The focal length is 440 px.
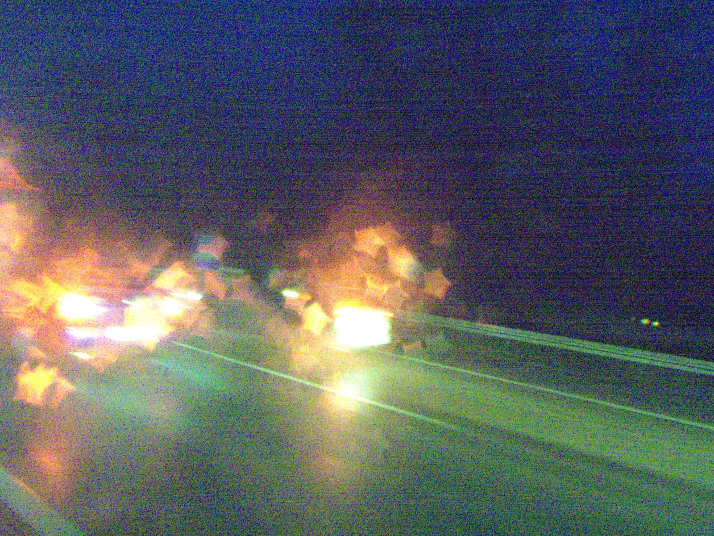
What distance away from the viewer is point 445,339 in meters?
13.2

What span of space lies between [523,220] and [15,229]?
78.1ft

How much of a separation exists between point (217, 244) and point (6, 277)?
15.7 metres

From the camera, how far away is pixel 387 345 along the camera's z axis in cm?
737

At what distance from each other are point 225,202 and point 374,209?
9894 mm

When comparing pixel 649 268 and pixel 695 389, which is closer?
pixel 695 389

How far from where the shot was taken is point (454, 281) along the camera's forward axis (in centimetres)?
2408

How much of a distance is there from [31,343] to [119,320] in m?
1.48

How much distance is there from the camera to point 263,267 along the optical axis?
26423mm

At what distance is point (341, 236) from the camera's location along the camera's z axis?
86.1ft

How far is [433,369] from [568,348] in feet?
15.5

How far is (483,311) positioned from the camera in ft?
58.3

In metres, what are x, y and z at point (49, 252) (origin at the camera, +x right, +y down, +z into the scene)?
(-3.67, -0.18, 5.34)

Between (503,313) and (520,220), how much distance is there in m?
3.88

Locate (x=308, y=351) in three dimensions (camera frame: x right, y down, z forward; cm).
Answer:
(-94, 157, 858)

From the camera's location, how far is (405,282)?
2204cm

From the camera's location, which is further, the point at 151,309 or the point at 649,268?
the point at 649,268

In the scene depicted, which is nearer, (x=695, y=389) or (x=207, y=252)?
(x=695, y=389)

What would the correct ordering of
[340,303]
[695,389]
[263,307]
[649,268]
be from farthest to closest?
[649,268]
[695,389]
[263,307]
[340,303]

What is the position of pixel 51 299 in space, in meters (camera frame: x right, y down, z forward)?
(-3.28, 0.32, 4.79)

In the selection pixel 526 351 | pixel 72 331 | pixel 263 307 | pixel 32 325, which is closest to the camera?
pixel 72 331

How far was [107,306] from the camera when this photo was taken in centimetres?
435

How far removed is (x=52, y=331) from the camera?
4634 mm
